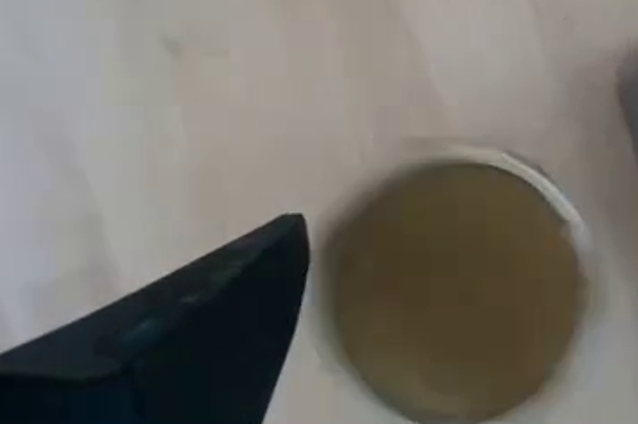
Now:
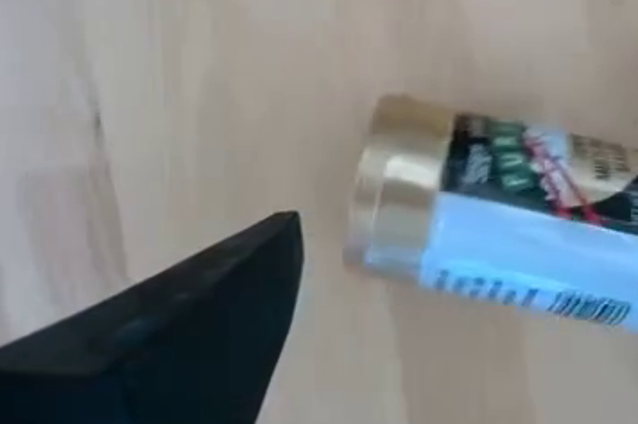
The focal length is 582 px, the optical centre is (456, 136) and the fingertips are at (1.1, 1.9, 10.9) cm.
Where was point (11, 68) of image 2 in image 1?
[11, 186]
